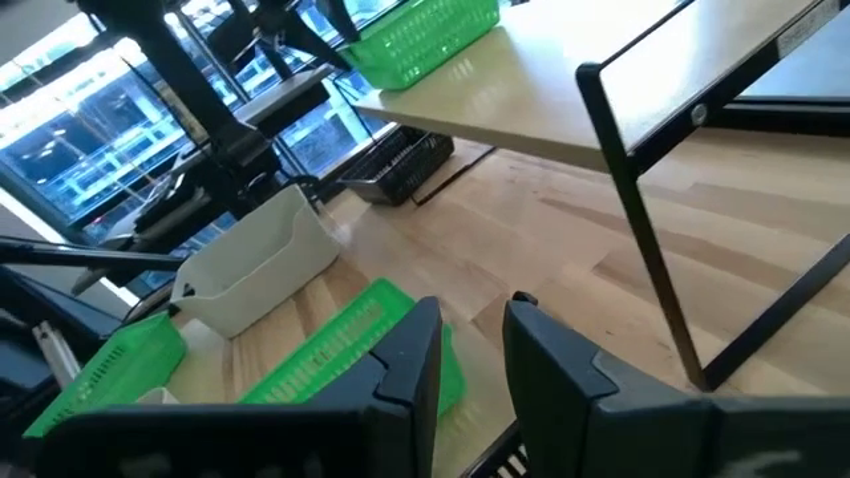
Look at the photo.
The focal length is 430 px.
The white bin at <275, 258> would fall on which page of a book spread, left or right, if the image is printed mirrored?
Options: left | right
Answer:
right
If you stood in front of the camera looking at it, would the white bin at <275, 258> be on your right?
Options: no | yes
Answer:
yes
